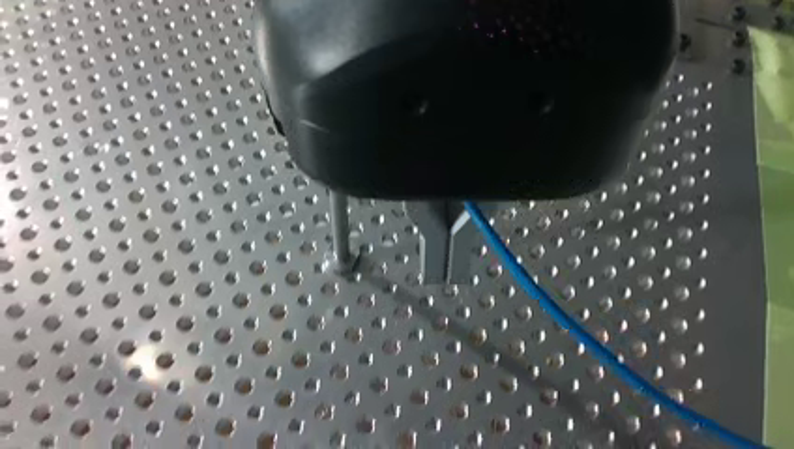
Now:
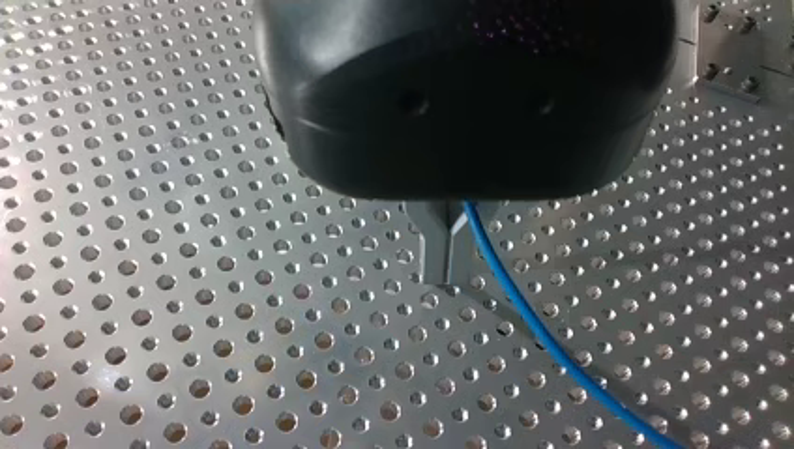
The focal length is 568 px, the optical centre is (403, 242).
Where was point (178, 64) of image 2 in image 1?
[166, 66]
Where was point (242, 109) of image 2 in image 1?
[229, 106]
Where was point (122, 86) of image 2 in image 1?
[115, 92]
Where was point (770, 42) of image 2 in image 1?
out of view
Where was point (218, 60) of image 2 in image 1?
[203, 59]
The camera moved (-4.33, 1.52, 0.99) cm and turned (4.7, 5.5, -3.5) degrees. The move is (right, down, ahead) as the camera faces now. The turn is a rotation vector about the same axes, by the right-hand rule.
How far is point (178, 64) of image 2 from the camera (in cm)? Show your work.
In image 1: (166, 66)
Lens distortion: small
Without the rotation = (166, 66) rotated by (-4.7, -5.5, 3.5) degrees = (116, 93)
Disparity in x = 116 - 178 = -62 px
Pixels from centre = 116 - 403 = -287 px
Depth = (focal length * move right - pixels from centre * move ahead) / disparity = (568 * (-4.33) - (-287) * 0.99) / (-62) = (-2459.44 - (-284.13)) / (-62) = -2175.31 / (-62) = 35.1 cm
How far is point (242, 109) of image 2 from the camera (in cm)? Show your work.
In image 1: (229, 106)
Lens distortion: small
Without the rotation = (229, 106) rotated by (-4.7, -5.5, 3.5) degrees = (178, 139)
Disparity in x = 178 - 242 = -64 px
Pixels from centre = 178 - 403 = -225 px
Depth = (focal length * move right - pixels from centre * move ahead) / disparity = (568 * (-4.33) - (-225) * 0.99) / (-64) = (-2459.44 - (-222.75)) / (-64) = -2236.69 / (-64) = 34.9 cm
